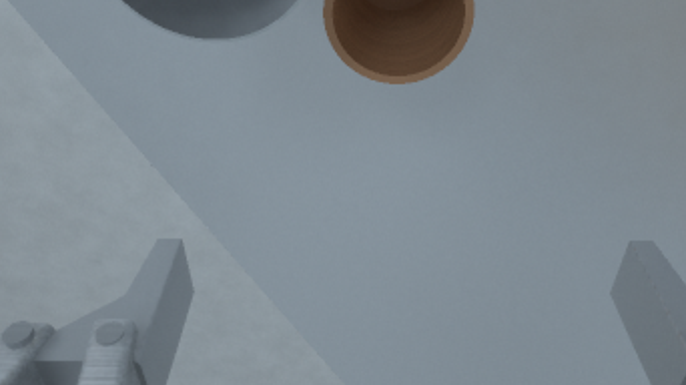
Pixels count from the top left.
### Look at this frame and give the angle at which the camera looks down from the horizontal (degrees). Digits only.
54

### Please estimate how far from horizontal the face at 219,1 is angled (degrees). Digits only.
90

